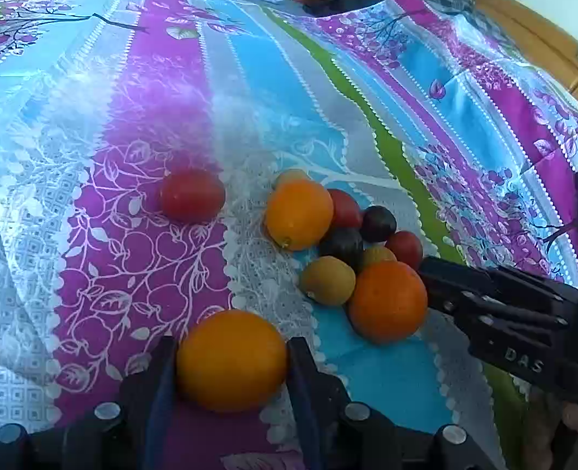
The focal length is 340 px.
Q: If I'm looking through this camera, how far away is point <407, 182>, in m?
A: around 0.309 m
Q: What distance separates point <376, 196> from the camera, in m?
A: around 0.262 m
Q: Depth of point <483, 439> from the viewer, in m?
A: around 0.157 m
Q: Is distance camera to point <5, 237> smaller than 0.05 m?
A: no
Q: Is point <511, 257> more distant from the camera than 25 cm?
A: yes
